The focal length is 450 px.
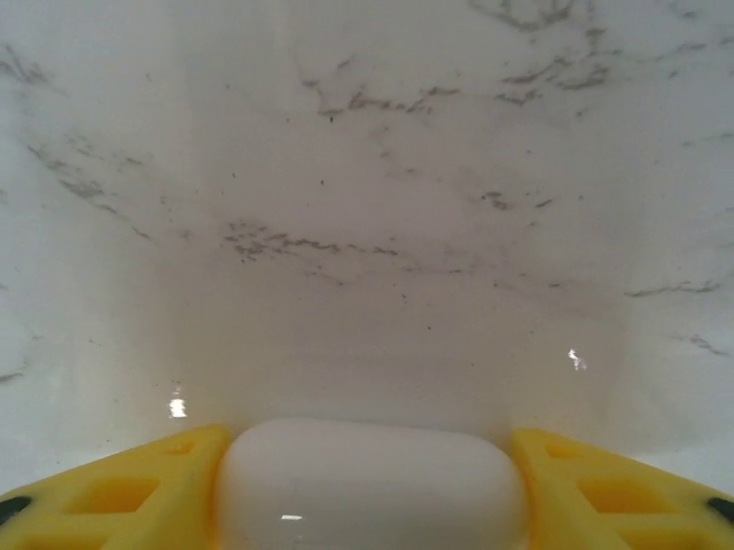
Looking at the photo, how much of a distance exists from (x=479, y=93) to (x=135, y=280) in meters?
0.069

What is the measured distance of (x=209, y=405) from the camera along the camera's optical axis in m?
0.093

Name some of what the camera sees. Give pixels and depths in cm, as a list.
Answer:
- white oval charging case (374, 476): 7.8 cm

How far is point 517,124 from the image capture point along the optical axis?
0.242ft

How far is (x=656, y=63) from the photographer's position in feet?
0.231

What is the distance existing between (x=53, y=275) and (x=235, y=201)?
0.126 ft

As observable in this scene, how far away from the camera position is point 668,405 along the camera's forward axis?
0.091m

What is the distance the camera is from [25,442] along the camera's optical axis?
97mm

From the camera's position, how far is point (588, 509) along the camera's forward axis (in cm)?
6.1

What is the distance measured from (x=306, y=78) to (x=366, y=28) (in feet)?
0.039

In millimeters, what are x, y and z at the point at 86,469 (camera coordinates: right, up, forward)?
(-45, -31, 72)

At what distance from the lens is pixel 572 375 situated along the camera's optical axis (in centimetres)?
8.9

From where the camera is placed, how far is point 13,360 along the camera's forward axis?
9.0 cm

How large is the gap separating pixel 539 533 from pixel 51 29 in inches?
4.48

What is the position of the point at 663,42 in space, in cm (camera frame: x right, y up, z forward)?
(4.6, 3.7, 6.9)
